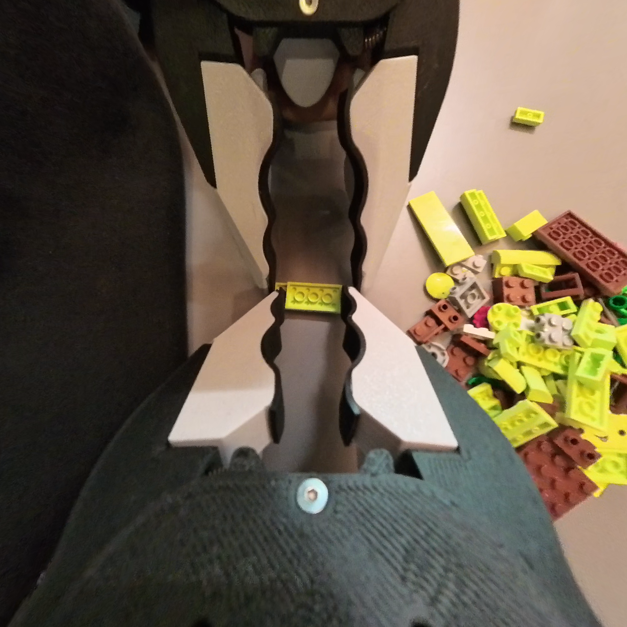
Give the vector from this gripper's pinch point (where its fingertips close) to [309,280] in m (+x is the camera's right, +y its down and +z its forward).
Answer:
(-0.003, -0.006, 0.007)

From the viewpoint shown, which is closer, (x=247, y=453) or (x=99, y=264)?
(x=247, y=453)

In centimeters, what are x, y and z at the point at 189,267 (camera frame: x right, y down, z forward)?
(-7.8, -2.9, 16.5)

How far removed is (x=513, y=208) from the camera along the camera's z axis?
0.16 meters

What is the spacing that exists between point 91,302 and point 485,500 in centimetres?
15.9

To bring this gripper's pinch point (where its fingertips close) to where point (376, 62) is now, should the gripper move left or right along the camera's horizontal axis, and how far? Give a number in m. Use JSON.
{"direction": "right", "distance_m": 0.023}

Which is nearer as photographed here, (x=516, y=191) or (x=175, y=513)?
(x=175, y=513)

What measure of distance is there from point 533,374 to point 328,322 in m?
0.11

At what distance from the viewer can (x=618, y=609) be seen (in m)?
0.12

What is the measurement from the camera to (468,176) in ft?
0.55

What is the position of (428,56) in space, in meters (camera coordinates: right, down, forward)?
(0.040, -0.089, 0.091)

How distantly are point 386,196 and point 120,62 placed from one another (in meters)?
0.15

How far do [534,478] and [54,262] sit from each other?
24.2cm

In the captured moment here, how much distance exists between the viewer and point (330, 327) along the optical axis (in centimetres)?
15.4

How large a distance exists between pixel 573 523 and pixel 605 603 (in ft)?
0.11

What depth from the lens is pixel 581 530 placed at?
13.1 centimetres

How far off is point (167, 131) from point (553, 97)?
9.73 inches

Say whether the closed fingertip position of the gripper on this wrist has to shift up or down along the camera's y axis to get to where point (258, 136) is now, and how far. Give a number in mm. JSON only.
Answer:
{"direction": "up", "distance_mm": 53}

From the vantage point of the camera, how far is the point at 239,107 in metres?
0.10

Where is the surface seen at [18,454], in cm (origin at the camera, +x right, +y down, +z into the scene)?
(-11.2, 5.3, 10.0)

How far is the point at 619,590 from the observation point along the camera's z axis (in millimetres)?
126

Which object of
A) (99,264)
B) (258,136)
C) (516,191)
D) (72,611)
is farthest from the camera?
(516,191)

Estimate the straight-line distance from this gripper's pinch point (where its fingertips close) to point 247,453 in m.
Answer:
0.10

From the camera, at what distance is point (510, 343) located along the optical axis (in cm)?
13.2

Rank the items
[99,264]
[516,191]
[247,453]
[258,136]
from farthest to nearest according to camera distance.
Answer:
[516,191] → [99,264] → [258,136] → [247,453]

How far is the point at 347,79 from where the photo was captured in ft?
0.40

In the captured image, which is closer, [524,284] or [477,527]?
[477,527]
